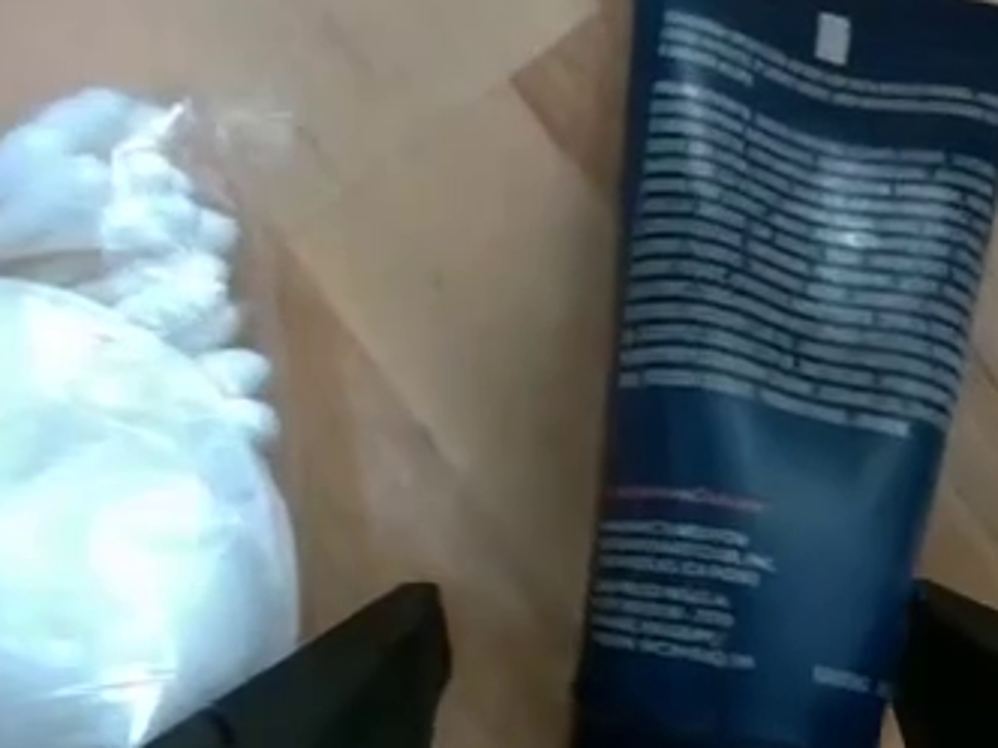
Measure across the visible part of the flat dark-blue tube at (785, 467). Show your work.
True size ~ 3.2 cm
Edges: (607, 430), (934, 499)
Size in the image = sqrt((934 - 607)**2 + (499 - 430)**2) = 334 px
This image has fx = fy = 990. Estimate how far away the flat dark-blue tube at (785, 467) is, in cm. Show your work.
Depth = focal length * true size / size in the image = 990 * 3.2 / 334 = 9.5 cm
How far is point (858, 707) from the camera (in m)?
0.088
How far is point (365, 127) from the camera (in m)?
0.106
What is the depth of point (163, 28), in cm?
10.4
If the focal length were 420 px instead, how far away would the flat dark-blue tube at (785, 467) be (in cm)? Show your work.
Depth = focal length * true size / size in the image = 420 * 3.2 / 334 = 4.0 cm
